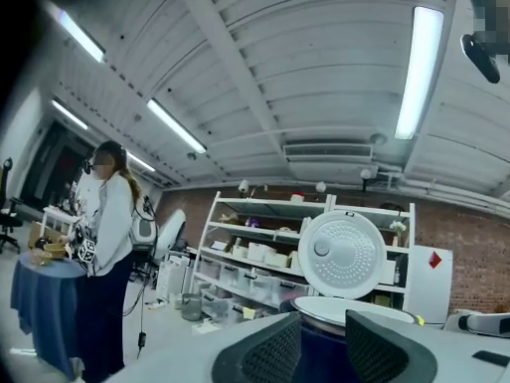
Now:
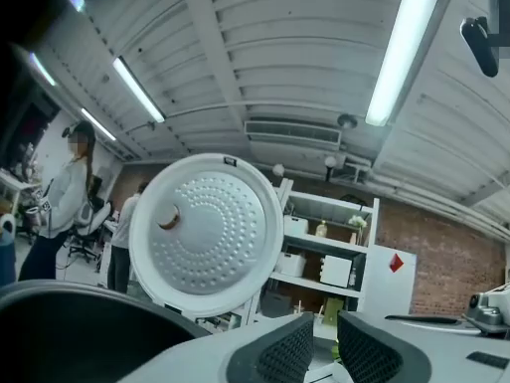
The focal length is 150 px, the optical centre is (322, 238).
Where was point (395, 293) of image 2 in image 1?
[435, 288]
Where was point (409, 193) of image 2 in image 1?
[440, 192]
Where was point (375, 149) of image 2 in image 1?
[404, 155]
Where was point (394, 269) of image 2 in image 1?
[433, 265]
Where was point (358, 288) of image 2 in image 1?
[403, 285]
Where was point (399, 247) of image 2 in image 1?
[436, 244]
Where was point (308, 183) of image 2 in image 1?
[347, 193]
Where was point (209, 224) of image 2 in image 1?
[348, 250]
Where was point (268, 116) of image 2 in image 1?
[303, 138]
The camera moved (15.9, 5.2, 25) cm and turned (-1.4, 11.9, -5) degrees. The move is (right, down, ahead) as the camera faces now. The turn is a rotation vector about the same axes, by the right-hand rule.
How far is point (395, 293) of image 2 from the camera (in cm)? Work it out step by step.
Same point in image 1: (435, 288)
Lens distortion: too large to triangulate
Depth ~ 133.6 cm
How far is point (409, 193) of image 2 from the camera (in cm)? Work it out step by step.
Same point in image 1: (440, 192)
Lens distortion: too large to triangulate
Depth ~ 197.3 cm
